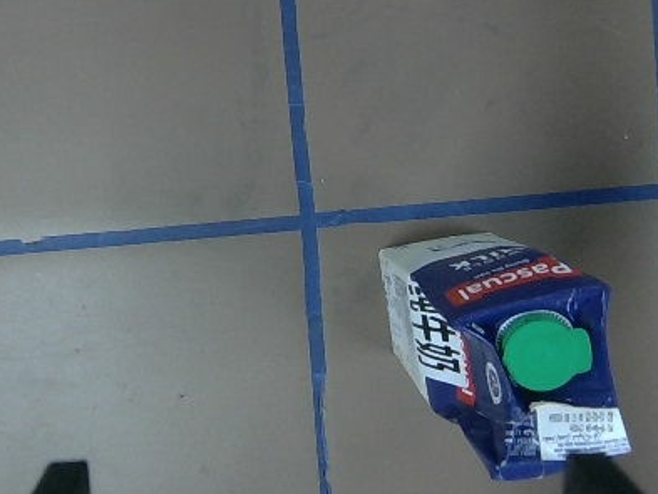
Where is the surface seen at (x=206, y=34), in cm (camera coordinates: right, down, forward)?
(-7.9, -13.9, 49.6)

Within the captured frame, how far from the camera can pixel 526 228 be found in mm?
527

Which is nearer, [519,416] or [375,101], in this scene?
[519,416]

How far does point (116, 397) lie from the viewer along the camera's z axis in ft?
1.72

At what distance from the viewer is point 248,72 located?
19.73 inches

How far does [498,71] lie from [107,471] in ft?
1.23

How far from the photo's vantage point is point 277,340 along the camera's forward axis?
20.71 inches

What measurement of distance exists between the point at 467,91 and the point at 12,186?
0.31 meters

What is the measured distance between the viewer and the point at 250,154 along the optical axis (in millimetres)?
508

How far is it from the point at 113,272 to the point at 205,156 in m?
0.10

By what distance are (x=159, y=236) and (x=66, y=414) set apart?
0.14 m

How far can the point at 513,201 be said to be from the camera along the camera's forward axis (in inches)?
20.62

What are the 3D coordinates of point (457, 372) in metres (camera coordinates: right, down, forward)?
(0.061, 0.060, 0.386)

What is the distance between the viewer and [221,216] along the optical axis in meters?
0.51

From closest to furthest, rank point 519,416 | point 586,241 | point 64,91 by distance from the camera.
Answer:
point 519,416, point 64,91, point 586,241

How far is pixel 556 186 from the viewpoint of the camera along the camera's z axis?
1.720 feet

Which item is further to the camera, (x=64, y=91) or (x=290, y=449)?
(x=290, y=449)

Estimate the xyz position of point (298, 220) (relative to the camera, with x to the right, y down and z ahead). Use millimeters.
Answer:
(-20, -18, 516)

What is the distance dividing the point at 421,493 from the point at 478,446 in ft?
0.68

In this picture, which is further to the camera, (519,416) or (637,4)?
(637,4)

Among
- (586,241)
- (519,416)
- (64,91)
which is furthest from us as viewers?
(586,241)

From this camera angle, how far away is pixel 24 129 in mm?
497

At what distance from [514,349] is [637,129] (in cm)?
25.4
